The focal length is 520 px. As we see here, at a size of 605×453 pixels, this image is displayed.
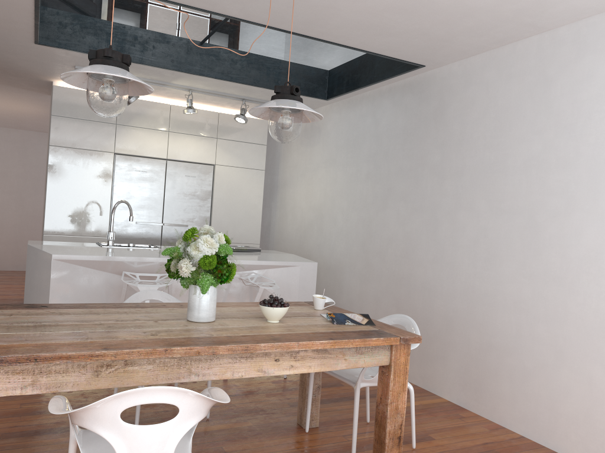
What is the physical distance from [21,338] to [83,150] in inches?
159

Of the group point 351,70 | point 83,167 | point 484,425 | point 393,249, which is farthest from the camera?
point 83,167

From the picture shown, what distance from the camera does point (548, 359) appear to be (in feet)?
10.2

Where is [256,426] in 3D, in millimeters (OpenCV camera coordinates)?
(-269, 1179, 3080)

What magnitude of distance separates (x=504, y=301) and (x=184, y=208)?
3.80 meters

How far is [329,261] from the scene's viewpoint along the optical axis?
17.8 ft

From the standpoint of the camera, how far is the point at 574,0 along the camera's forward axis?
9.20 feet

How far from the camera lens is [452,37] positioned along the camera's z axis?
345cm

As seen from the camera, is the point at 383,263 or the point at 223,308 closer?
the point at 223,308

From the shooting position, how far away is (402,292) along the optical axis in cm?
434

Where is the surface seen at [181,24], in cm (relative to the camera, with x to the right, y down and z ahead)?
(-101, -170, 440)

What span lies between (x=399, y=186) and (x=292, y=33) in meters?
1.60

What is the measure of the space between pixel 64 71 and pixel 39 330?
3791 mm

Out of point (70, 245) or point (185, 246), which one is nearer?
point (185, 246)

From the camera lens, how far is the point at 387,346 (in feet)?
7.86

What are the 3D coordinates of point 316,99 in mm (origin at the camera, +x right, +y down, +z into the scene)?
(145, -1324, 5473)

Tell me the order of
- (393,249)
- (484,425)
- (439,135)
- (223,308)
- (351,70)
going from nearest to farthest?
(223,308) → (484,425) → (439,135) → (393,249) → (351,70)

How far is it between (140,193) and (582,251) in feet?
14.6

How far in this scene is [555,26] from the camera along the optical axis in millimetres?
3165

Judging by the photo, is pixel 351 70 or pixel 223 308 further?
pixel 351 70

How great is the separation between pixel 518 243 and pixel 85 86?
2.65 meters

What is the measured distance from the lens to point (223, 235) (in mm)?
2433

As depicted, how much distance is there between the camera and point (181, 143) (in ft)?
19.6
